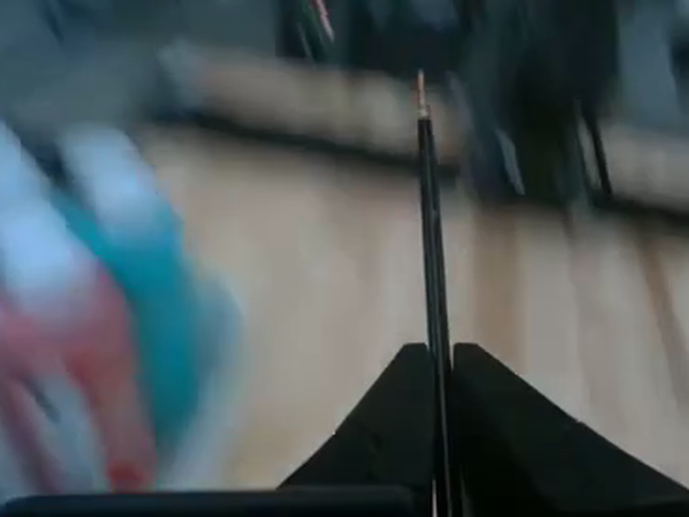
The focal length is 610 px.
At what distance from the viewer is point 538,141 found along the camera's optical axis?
54.5cm

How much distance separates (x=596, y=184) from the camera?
1.856 ft

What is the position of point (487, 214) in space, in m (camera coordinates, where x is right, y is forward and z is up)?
(0.130, 0.542, 0.040)

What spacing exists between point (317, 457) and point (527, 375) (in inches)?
14.30

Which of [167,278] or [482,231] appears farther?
[482,231]

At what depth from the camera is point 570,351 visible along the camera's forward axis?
0.42 m

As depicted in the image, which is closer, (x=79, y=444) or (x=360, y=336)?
(x=79, y=444)

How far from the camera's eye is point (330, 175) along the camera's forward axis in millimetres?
567

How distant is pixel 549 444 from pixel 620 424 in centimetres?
35.7

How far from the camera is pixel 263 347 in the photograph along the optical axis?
0.40 m

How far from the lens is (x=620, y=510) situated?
4.4cm

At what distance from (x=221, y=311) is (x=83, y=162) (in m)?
0.11

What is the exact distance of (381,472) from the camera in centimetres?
6.1

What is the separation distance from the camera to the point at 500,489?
0.235 feet

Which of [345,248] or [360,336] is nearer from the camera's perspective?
[360,336]

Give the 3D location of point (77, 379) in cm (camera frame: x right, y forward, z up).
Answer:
(-10.1, 24.0, -4.6)

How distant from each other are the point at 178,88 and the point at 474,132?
0.999 ft
